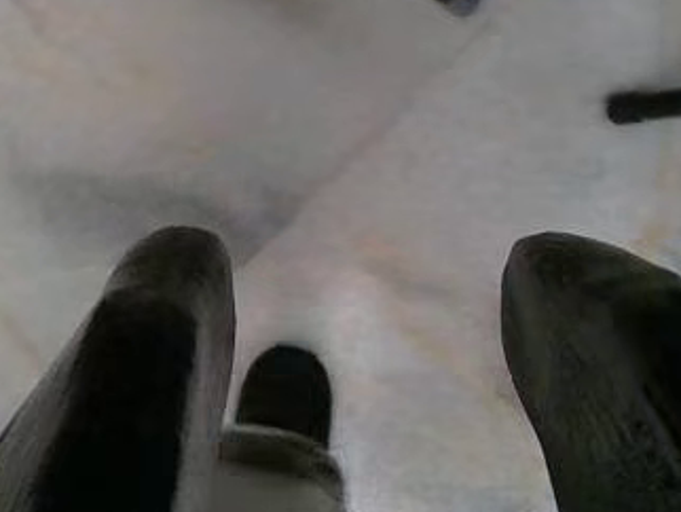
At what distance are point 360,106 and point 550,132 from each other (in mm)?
148

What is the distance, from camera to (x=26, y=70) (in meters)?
0.65

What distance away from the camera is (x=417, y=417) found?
2.166 ft

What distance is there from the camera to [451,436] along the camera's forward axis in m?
0.66

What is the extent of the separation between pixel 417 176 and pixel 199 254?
58.4 centimetres

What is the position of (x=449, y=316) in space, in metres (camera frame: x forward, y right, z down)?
(0.665, 0.081, 0.045)

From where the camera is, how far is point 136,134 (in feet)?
2.13

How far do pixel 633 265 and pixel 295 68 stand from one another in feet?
1.95

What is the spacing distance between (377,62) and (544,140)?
0.14m

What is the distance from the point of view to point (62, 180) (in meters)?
0.65

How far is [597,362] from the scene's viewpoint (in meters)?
0.08

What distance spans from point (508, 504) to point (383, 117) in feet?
1.00

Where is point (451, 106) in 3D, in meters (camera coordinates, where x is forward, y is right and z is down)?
(0.670, 0.085, -0.116)

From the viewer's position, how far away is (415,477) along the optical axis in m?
0.66

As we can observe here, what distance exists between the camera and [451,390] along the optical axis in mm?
663

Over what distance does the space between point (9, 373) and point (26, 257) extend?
0.295 feet

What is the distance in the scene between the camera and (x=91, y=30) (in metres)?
0.65

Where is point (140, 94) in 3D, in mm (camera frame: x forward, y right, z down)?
(652, -156, -127)
